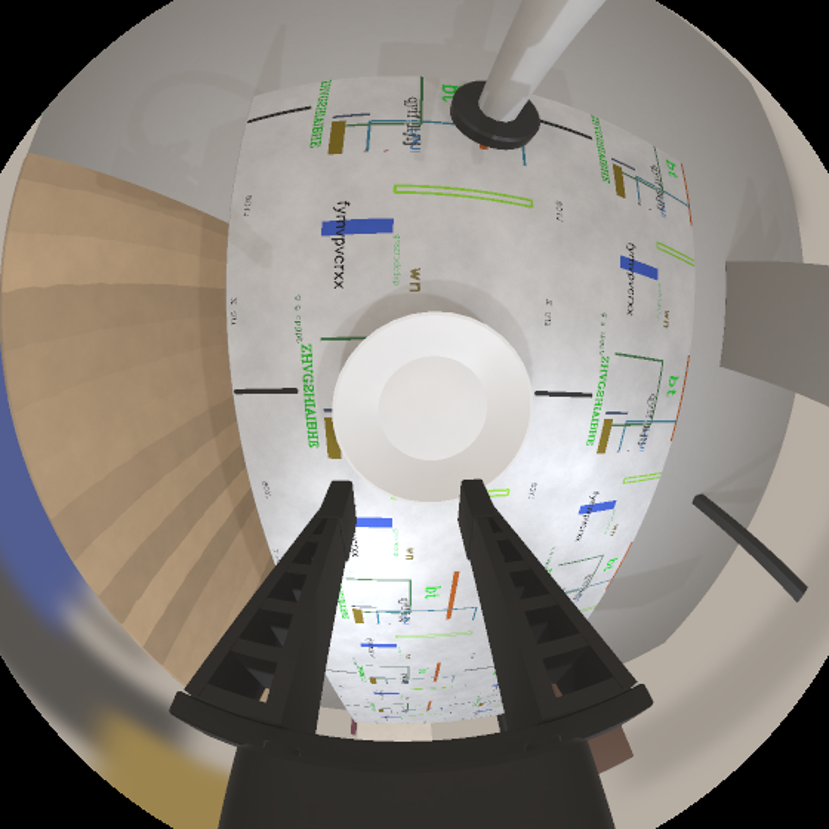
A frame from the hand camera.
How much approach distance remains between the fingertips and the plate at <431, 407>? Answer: roughly 17 centimeters
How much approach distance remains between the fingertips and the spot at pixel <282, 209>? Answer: roughly 17 centimeters
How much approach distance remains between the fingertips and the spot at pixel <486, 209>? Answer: roughly 18 centimeters
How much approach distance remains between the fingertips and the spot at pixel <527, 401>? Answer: roughly 16 centimeters
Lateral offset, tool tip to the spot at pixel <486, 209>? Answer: right 7 centimeters
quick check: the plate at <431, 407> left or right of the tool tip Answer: right
